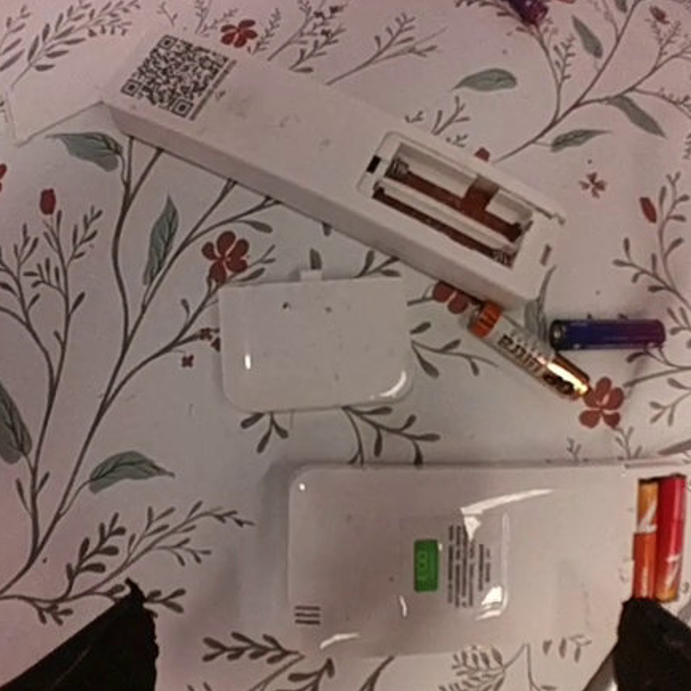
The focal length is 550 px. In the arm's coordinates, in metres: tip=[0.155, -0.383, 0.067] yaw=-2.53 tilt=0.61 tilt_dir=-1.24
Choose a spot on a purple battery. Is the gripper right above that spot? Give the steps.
Purple battery: at (570, 334)
Spot straight below the gripper: (354, 574)
Error right in the picture ≈ 0.070 m
Error up in the picture ≈ 0.068 m
Picture right, in the arm's axes = (cos(yaw), sin(yaw)) = (cos(-2.53), sin(-2.53)) = (-0.819, -0.574)
Picture up, in the arm's axes = (-sin(yaw), cos(yaw)) = (0.574, -0.819)
Move = error right × picture right + error up × picture up = 0.070 × (-0.819, -0.574) + 0.068 × (0.574, -0.819) = (-0.018, -0.096) m
Goal = tip + move = (0.155, -0.383) + (-0.018, -0.096) = (0.137, -0.479) m
Length of the move = √((-0.018)² + (-0.096)²) = 0.098 m
Lined up (within 0.02 m)? 0.098 ≥ 0.02, so no
